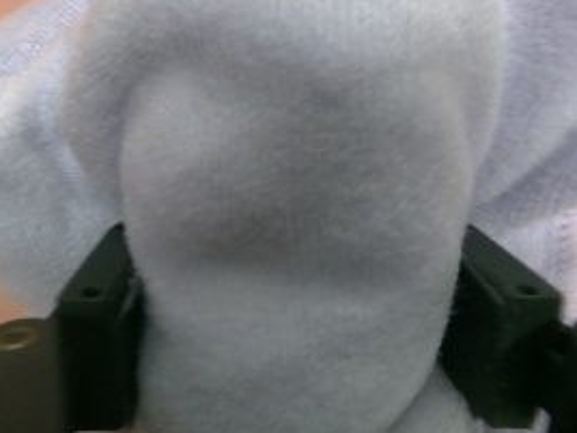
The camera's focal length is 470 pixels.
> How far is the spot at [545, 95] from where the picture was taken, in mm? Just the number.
92
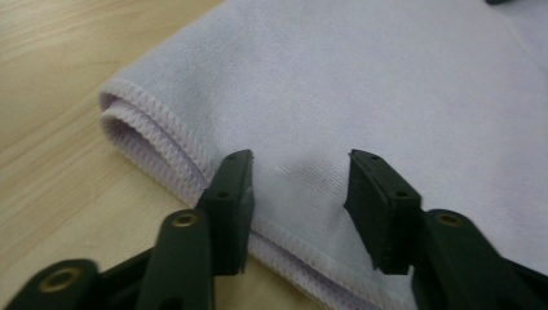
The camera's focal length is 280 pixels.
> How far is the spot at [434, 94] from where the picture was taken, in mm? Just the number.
187
